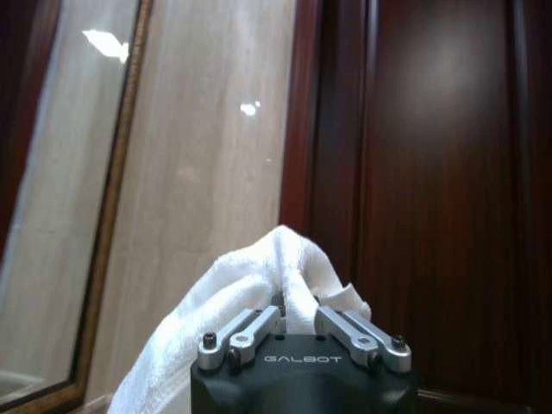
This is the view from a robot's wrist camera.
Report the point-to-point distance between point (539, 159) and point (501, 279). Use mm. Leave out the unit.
256

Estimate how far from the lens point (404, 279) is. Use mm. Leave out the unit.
723

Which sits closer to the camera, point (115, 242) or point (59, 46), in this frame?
point (115, 242)

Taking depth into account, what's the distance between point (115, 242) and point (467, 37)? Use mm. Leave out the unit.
1065

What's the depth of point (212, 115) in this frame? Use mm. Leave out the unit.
774

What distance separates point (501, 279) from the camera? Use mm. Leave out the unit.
686

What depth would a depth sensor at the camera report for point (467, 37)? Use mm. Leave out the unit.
796

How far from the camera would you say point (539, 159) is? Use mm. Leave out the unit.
713

